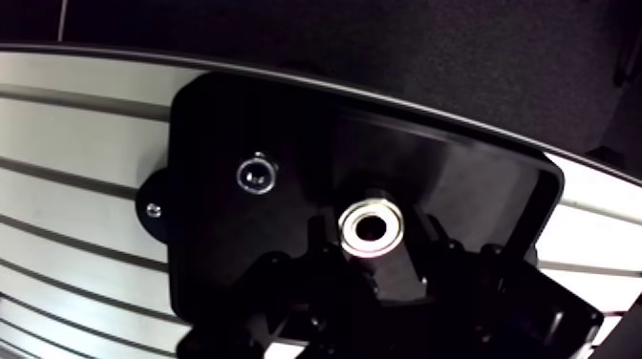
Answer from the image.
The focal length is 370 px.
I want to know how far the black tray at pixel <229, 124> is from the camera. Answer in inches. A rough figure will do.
Close to 6 inches.
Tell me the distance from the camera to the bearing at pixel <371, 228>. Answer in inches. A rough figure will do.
Roughly 7 inches.
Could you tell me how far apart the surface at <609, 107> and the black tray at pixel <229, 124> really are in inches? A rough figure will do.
They're about 62 inches apart.
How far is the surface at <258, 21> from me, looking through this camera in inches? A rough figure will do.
It's roughly 40 inches from the lens.
